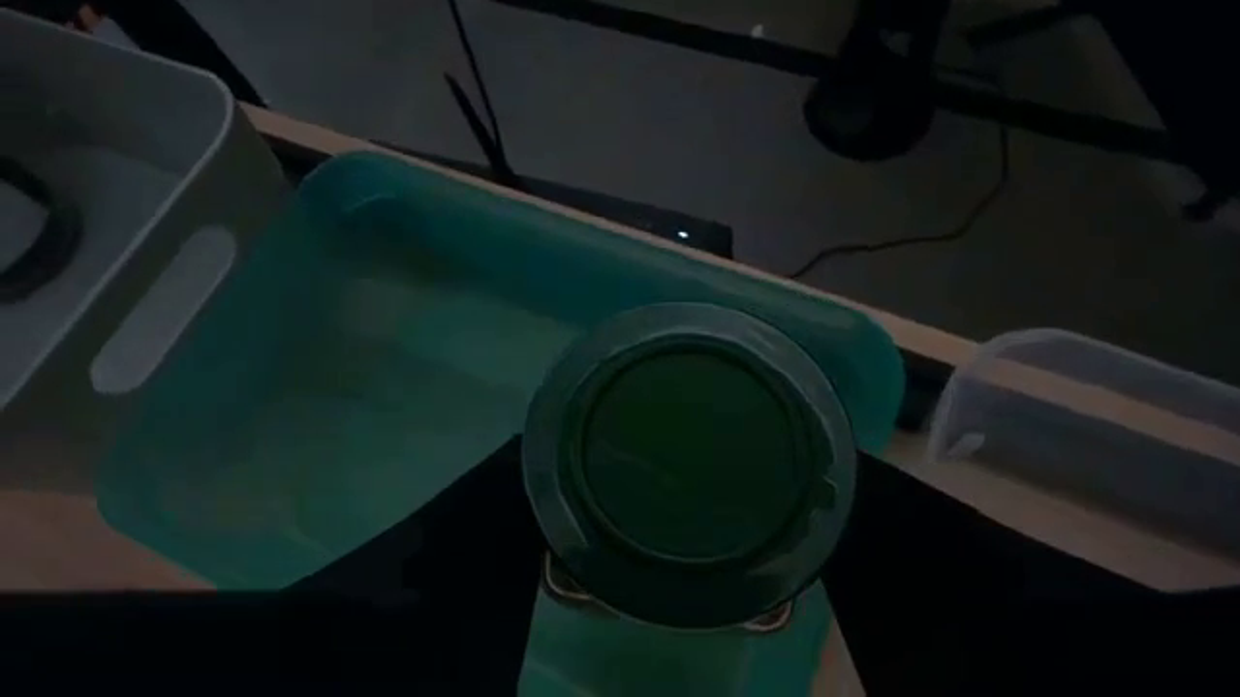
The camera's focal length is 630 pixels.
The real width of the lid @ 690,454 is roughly 45 millimeters.
